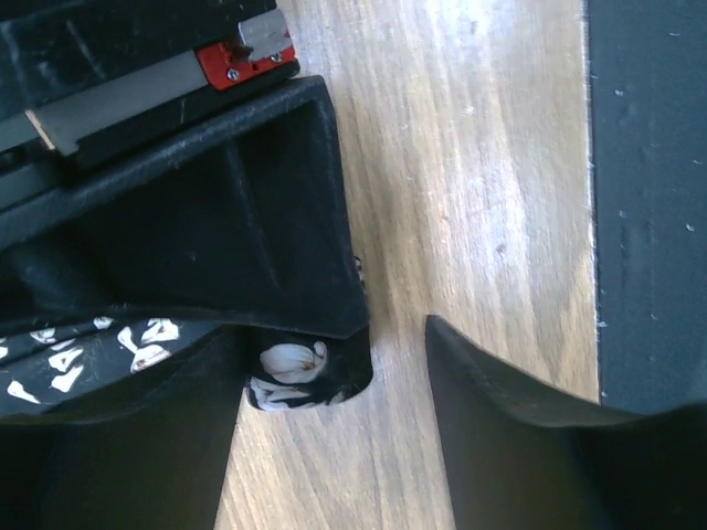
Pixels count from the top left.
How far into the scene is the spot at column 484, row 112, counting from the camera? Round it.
That's 6 in.
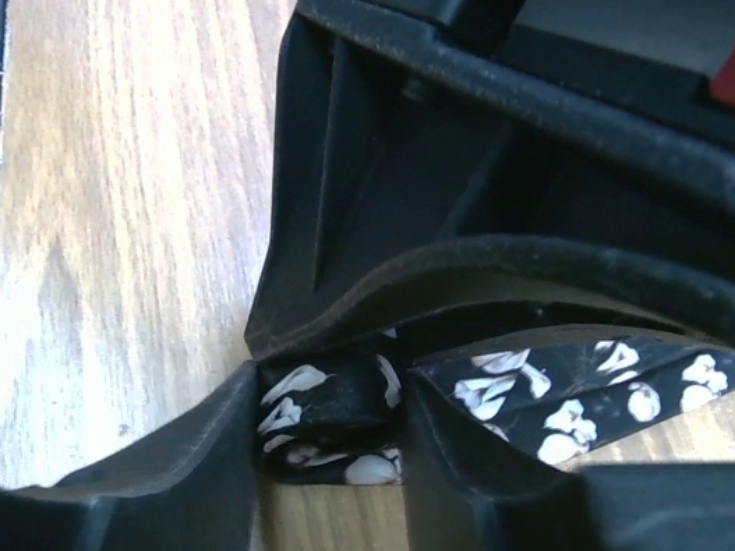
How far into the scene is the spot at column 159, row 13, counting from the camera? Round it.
That's 8 in.
